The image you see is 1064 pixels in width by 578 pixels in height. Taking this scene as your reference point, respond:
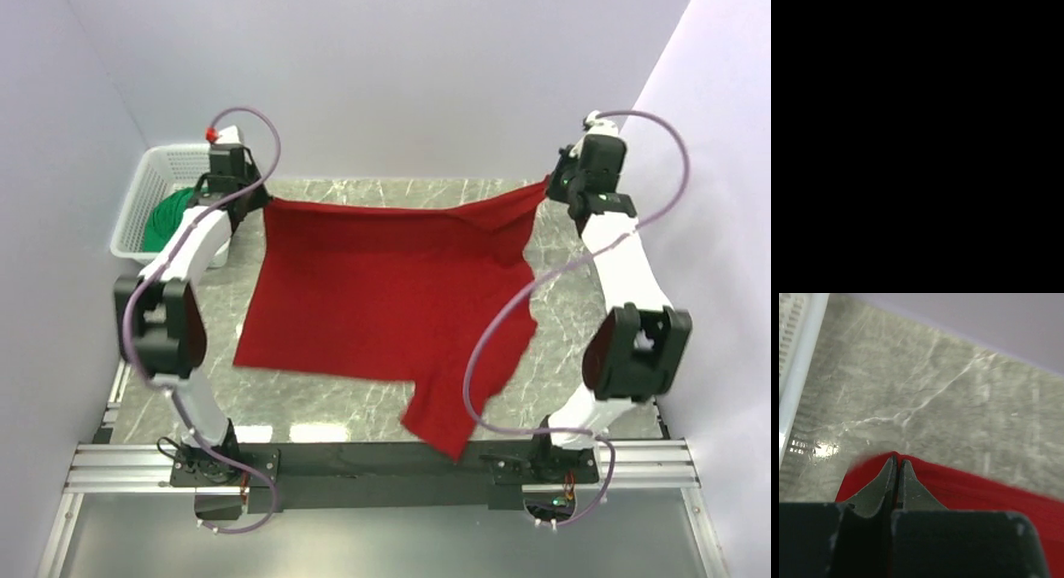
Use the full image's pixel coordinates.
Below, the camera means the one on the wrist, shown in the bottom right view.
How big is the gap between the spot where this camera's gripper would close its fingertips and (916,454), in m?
0.183

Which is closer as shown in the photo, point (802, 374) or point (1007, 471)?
point (802, 374)

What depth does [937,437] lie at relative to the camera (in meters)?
0.344

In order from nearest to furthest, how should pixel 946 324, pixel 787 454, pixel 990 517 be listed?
pixel 990 517 → pixel 787 454 → pixel 946 324

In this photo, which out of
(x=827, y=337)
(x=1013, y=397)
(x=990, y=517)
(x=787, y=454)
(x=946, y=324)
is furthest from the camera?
(x=1013, y=397)

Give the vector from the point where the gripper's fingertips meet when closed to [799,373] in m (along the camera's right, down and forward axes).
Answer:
(-0.091, -0.072, 0.044)

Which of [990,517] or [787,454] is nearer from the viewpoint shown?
[990,517]

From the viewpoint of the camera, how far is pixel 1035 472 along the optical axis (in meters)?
0.397

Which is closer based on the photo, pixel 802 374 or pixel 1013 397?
pixel 802 374

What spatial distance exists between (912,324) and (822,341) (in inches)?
5.25

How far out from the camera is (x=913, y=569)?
0.094 feet

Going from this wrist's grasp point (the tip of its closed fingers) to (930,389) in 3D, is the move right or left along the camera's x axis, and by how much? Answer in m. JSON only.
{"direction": "right", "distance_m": 0.026}

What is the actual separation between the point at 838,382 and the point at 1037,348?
312 mm

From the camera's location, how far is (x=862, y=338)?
320 millimetres

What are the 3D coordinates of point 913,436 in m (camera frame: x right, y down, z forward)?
(-0.011, 0.001, 0.332)

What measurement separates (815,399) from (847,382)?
0.047 m

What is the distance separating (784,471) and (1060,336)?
418mm

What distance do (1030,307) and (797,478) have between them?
36.4 cm

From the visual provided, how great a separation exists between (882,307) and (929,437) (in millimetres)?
200

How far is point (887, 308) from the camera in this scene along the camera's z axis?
0.335 metres

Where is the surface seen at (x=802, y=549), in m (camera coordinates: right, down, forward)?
(-0.016, 0.015, 0.029)

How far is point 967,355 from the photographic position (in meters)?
0.374

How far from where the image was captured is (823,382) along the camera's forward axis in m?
0.298

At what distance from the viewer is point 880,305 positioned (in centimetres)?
33.1

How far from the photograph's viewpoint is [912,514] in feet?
0.109

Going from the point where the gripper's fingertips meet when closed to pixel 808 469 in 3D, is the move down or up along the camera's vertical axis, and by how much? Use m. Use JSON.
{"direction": "down", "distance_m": 0.024}

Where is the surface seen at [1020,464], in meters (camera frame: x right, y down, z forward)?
(0.162, 0.047, 0.389)
